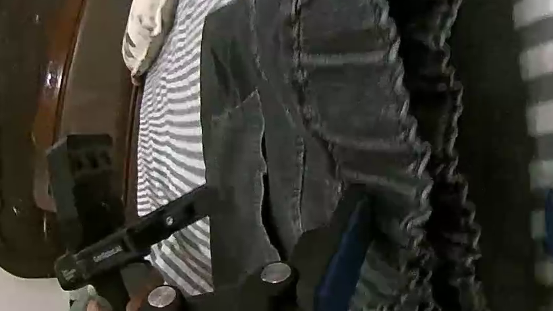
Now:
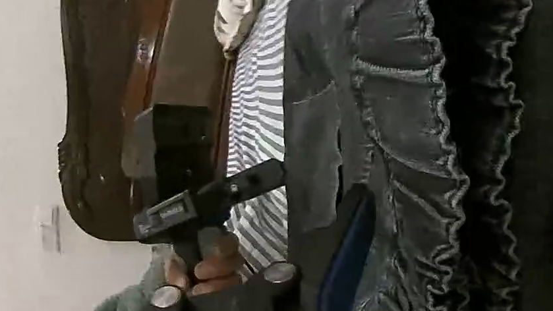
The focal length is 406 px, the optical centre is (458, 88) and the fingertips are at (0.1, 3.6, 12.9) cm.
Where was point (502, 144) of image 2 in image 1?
[450, 124]
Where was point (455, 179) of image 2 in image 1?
[416, 151]
